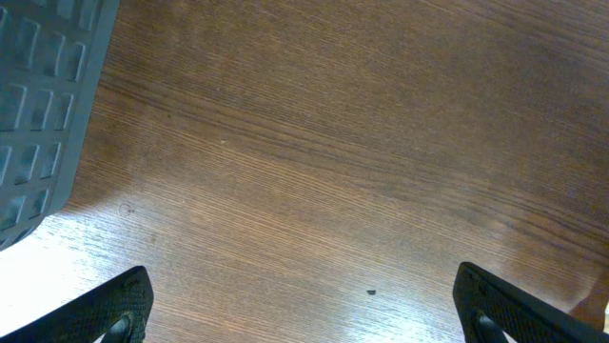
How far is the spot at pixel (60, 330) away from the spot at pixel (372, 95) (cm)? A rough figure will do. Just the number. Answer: 26
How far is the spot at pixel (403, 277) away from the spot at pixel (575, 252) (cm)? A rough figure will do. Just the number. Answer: 17
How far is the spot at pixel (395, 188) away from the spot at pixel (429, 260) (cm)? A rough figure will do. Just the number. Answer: 8
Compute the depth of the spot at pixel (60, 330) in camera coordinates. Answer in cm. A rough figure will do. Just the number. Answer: 6
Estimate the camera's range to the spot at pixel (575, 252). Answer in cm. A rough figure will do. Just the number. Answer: 30
